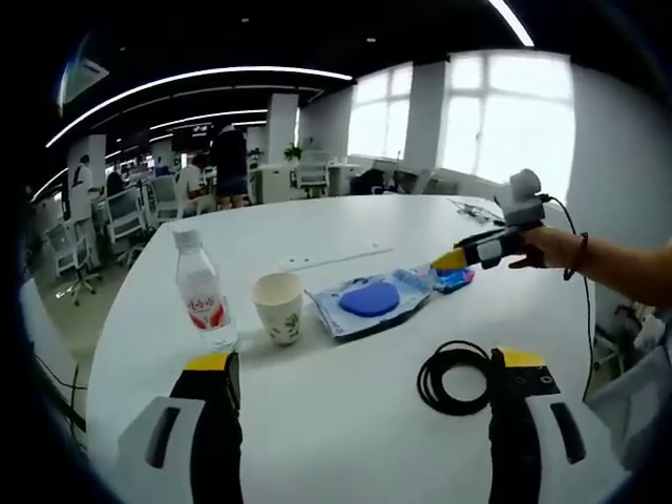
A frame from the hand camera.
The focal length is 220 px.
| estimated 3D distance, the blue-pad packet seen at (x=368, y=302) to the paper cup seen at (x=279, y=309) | 159 millimetres |
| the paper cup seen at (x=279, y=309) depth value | 244 millimetres |
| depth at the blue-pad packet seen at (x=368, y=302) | 360 millimetres |
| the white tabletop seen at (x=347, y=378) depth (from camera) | 244 millimetres |
